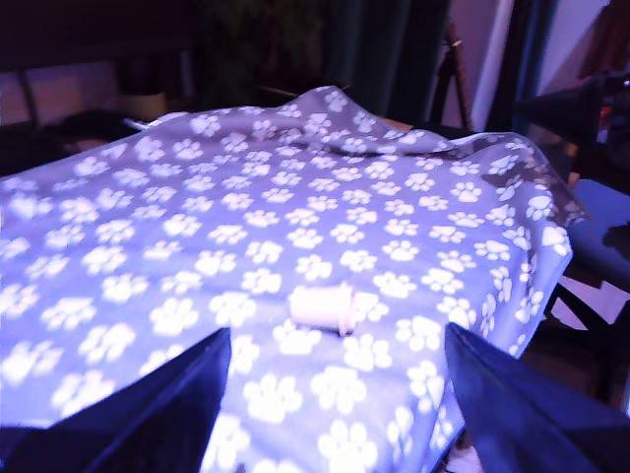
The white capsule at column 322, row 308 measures 31 mm across.
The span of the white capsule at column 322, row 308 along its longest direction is 46 mm.
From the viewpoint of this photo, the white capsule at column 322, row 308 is 315 mm away.
